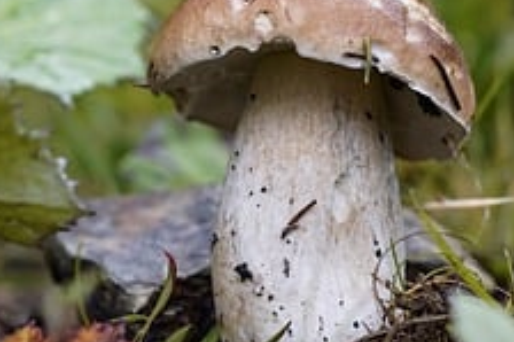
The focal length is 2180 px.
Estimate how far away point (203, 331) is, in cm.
62.3
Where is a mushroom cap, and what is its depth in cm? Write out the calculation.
Location: (315, 33)
Opposite edges: (168, 19), (466, 70)
Size in the image = sqrt((466 - 168)**2 + (70 - 19)**2) = 302 px
Real size ~ 7.9 cm
Depth = focal length * real size / size in the image = 2180 * 7.9 / 302 = 57.0 cm
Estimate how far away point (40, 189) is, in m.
0.58
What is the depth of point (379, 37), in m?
0.56
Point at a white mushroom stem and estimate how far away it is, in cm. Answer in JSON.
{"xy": [306, 223], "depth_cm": 58.9}
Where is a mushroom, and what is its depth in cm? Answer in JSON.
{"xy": [308, 145], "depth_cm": 59.1}
